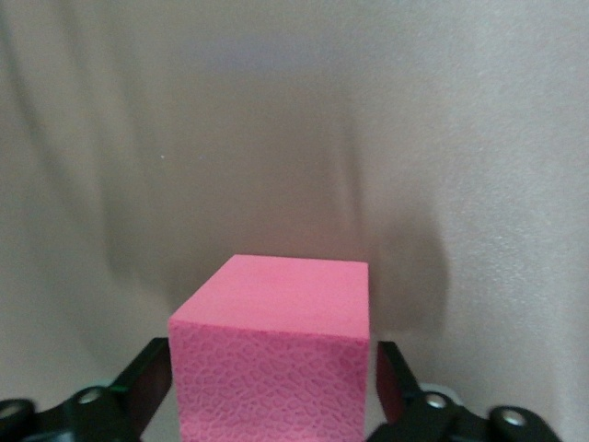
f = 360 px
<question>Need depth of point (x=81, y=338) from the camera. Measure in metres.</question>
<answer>about 0.206 metres</answer>
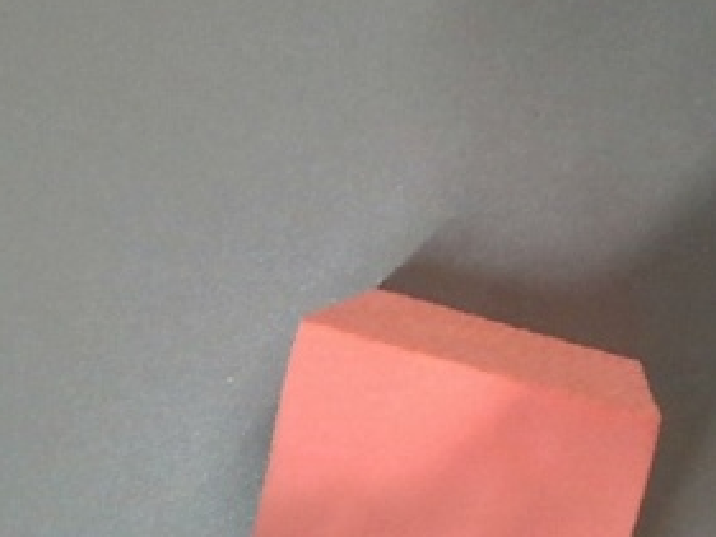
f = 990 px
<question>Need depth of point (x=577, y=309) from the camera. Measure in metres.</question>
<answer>about 0.206 metres</answer>
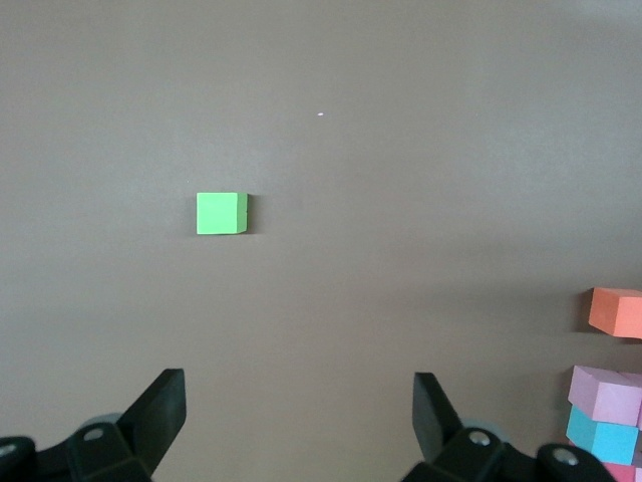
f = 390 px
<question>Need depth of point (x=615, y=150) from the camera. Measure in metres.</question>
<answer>about 0.577 metres</answer>
